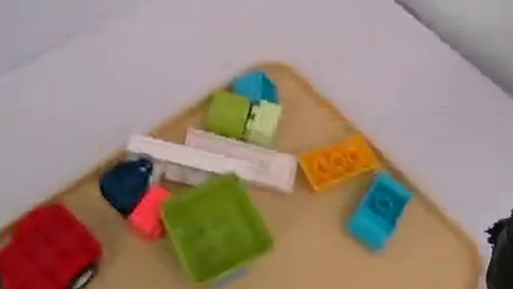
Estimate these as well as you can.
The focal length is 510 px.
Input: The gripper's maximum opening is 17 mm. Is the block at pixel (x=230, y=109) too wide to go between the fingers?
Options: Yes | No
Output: Yes
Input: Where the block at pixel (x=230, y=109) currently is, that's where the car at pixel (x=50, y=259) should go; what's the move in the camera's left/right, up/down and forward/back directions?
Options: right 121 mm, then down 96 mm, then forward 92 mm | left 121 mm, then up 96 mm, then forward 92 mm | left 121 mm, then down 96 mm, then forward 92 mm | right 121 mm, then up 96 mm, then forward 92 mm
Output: right 121 mm, then up 96 mm, then forward 92 mm
